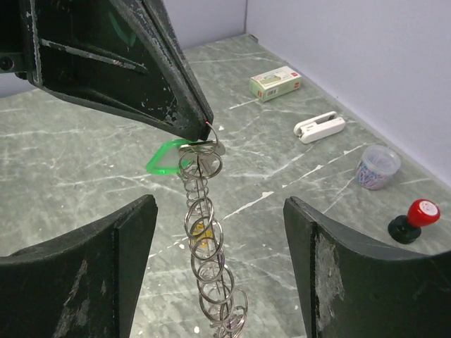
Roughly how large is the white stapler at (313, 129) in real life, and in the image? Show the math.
Physical size ≈ 10.2 cm
Endpoints: (296, 135), (343, 119)
Size in pixels = √((343 − 296)² + (135 − 119)²) = 50 px
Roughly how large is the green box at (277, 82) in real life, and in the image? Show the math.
Physical size ≈ 12.0 cm
Endpoints: (251, 92), (299, 75)
Size in pixels = √((299 − 251)² + (92 − 75)²) = 51 px
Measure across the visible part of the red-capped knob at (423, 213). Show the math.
Physical size ≈ 3.7 cm
Endpoints: (423, 199), (423, 226)
Size in pixels = 226 − 199 = 27 px
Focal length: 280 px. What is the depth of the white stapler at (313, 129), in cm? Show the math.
Depth = focal length × physical size ÷ size in pixels = 280 × 10.2 ÷ 50 = 57.1 cm
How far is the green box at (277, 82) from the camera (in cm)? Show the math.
Depth = focal length × physical size ÷ size in pixels = 280 × 12.0 ÷ 51 = 65.9 cm
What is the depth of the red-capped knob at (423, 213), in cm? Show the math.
Depth = focal length × physical size ÷ size in pixels = 280 × 3.7 ÷ 27 = 38.4 cm
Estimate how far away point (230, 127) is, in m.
0.572
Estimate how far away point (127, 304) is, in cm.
10.9
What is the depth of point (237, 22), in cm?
83.2
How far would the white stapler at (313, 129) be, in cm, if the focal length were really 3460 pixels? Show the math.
Depth = focal length × physical size ÷ size in pixels = 3460 × 10.2 ÷ 50 = 705.8 cm
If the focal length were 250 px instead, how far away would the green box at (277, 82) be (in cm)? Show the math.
Depth = focal length × physical size ÷ size in pixels = 250 × 12.0 ÷ 51 = 58.8 cm
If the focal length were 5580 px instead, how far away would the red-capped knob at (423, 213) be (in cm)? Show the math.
Depth = focal length × physical size ÷ size in pixels = 5580 × 3.7 ÷ 27 = 764.7 cm
